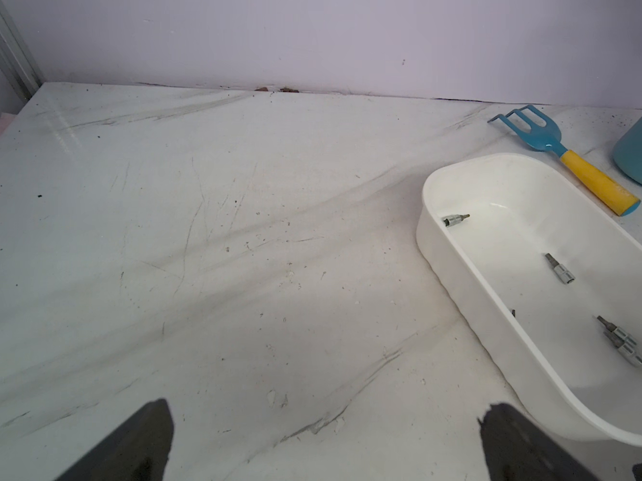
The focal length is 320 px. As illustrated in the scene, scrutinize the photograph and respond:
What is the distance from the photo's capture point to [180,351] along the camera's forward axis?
27.3 cm

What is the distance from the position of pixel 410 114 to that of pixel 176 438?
0.469 metres

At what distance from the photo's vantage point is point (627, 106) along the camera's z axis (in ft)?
1.777

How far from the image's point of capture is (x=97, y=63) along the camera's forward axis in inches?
18.93

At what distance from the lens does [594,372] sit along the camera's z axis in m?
0.276

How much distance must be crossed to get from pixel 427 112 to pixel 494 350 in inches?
14.10

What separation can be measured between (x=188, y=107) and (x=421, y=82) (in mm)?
350

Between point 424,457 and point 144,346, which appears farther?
point 144,346

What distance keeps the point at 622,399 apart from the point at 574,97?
468 mm

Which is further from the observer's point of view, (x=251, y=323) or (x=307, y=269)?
(x=307, y=269)

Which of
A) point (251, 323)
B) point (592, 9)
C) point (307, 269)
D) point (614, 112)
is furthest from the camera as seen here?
point (614, 112)

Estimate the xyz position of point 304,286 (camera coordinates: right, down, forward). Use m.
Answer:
(-0.016, 0.041, 0.314)

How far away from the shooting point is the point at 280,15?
43.3 cm

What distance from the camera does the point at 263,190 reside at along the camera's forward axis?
0.383m

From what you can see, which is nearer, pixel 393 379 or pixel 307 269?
pixel 393 379

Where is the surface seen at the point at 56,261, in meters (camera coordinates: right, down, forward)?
(-0.249, 0.019, 0.316)

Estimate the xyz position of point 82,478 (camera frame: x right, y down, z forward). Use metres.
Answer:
(-0.049, 0.046, 0.069)

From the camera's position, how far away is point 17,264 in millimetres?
312

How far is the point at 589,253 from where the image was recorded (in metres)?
0.315

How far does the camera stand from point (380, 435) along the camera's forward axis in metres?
0.244

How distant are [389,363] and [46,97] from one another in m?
0.556

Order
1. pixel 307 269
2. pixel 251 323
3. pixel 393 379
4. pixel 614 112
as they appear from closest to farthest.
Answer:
pixel 393 379
pixel 251 323
pixel 307 269
pixel 614 112

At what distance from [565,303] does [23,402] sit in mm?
468
